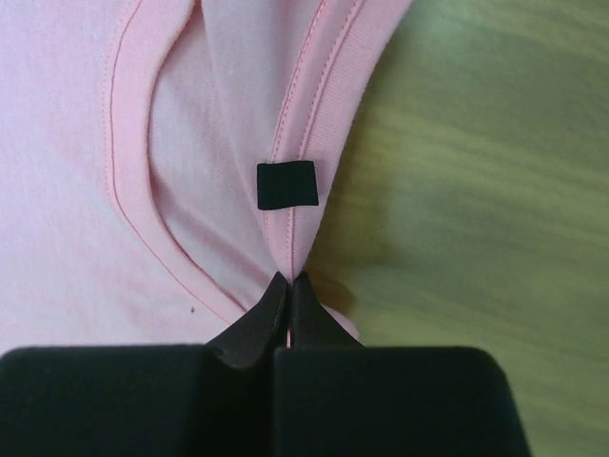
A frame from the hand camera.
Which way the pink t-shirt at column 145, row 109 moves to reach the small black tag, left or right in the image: right.
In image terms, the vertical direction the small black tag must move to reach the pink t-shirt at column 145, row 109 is up.
